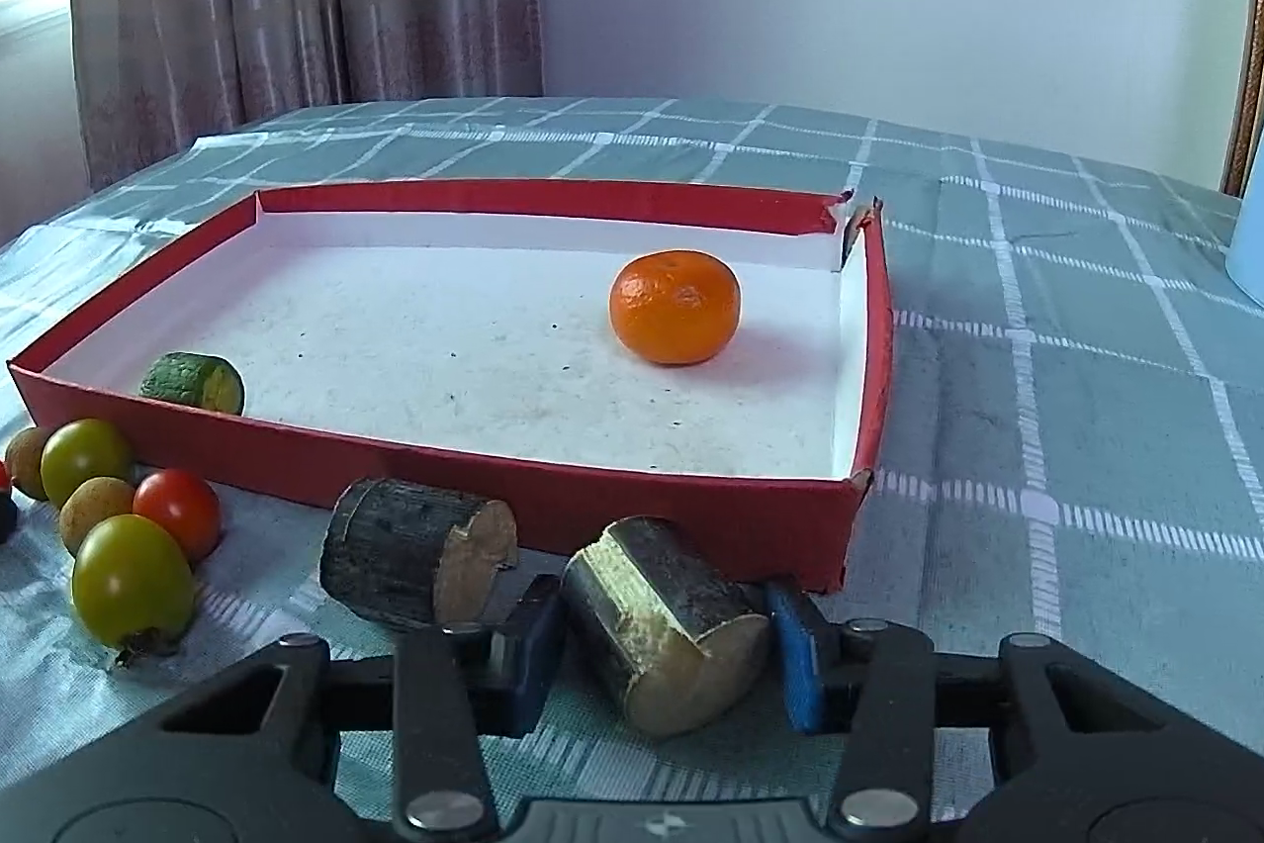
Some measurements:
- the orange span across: 4.6 centimeters
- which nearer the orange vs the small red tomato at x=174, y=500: The small red tomato
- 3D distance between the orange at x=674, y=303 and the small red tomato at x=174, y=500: 17.2 centimeters
